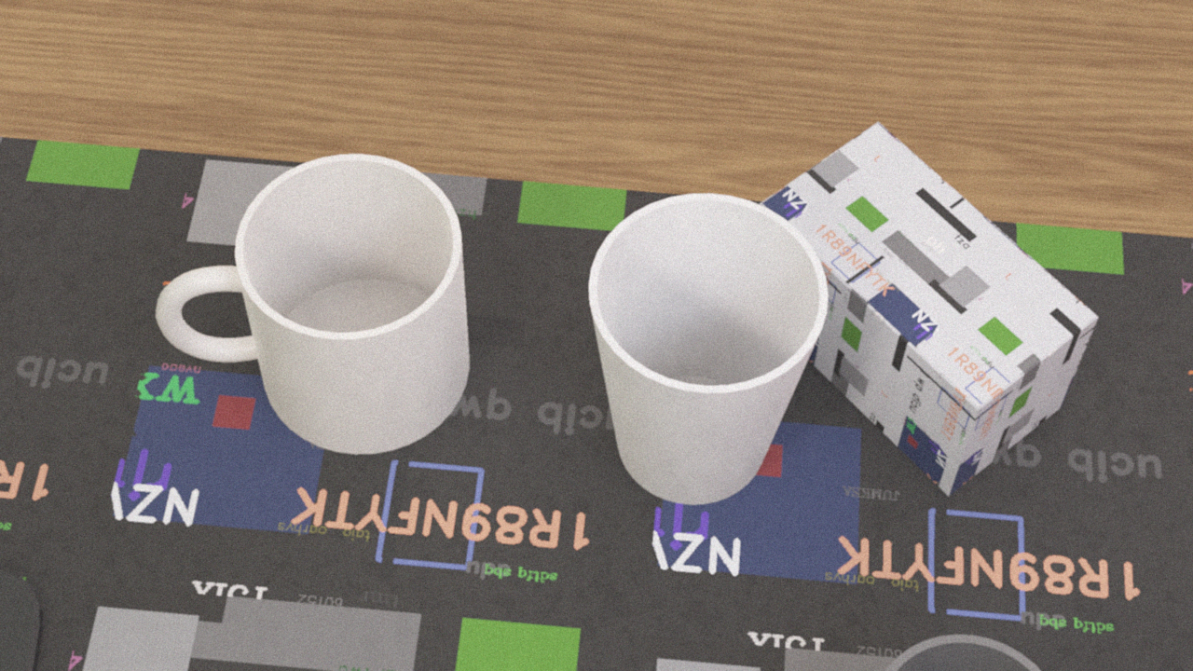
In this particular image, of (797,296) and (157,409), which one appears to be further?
(157,409)

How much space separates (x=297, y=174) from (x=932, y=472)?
11.30 inches

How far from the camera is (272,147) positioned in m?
2.050

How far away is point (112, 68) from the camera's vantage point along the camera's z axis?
2.100 m

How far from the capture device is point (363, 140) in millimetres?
2057

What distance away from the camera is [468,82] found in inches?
82.62

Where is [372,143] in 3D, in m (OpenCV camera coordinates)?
(-0.223, -0.191, 2.055)

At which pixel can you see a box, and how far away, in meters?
[931, 309], 0.818 meters

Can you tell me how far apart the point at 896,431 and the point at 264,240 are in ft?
0.892

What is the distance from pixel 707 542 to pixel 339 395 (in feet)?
0.528

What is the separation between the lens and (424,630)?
0.820 m

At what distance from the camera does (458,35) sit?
213.1 centimetres

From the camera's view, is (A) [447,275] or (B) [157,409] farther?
(B) [157,409]

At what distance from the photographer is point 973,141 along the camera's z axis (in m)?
2.069

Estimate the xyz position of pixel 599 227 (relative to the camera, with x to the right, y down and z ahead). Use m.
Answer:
(0.001, -0.048, 0.925)

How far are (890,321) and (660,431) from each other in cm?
10.4

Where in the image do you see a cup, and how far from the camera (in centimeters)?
(703, 327), 85.5 centimeters

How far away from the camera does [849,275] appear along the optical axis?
32.54 inches
